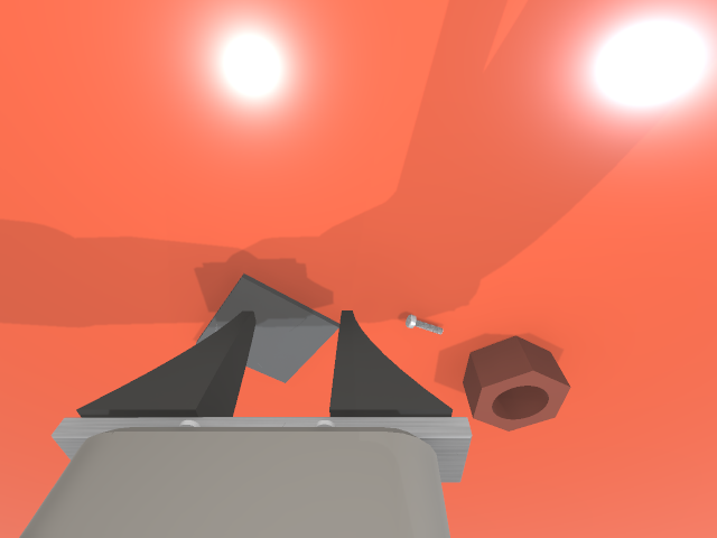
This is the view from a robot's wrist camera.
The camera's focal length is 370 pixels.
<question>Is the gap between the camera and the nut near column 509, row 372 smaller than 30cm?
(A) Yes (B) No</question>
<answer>A</answer>
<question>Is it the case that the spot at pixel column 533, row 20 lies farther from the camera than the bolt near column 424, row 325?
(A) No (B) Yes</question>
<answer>A</answer>
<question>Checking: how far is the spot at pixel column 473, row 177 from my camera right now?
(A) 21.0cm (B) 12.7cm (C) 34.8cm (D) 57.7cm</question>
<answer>B</answer>
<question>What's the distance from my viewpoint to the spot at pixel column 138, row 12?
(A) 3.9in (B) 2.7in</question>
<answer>A</answer>
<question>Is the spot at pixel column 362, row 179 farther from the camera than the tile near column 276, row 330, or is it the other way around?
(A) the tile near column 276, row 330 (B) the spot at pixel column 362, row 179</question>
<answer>A</answer>
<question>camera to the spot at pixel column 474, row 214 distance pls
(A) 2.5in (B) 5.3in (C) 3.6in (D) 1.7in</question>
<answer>B</answer>
